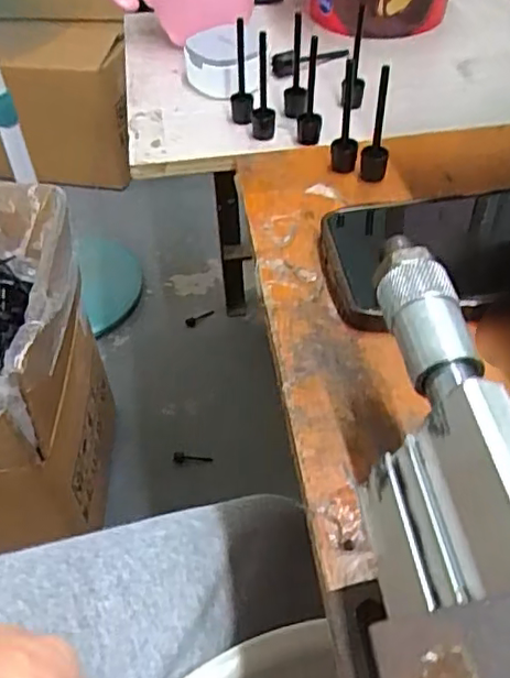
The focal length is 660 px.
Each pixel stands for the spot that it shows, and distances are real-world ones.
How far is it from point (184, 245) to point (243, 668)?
112.5cm

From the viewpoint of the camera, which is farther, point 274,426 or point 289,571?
point 274,426

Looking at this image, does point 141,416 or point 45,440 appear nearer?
point 45,440

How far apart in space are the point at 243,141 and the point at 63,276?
0.371m

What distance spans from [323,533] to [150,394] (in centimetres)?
96.9

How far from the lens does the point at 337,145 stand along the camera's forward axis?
0.377 metres

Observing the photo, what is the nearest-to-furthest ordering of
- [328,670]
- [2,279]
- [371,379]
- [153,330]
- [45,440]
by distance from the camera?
[371,379]
[328,670]
[45,440]
[2,279]
[153,330]

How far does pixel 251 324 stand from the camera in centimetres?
125.7

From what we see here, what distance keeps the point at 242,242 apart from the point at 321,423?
0.948m

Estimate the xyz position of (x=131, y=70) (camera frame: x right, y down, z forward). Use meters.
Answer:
(-0.092, -0.199, 0.490)

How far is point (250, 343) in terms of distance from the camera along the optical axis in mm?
1222

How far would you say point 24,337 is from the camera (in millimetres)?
658

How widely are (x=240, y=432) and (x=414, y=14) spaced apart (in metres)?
0.748

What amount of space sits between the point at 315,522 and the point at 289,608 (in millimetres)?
216

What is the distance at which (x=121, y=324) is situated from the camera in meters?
1.278

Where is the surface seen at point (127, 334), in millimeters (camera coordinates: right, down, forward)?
(-246, -9, 1268)

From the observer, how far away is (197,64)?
0.446 m

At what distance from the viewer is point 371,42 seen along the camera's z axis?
507 millimetres

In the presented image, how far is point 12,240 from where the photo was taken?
0.878 metres

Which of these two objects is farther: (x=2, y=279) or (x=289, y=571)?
(x=2, y=279)

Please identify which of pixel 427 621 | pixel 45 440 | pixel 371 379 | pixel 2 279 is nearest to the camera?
pixel 427 621

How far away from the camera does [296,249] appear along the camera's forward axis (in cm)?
34.0

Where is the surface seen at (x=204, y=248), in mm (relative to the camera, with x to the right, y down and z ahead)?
(-108, -193, 1405)
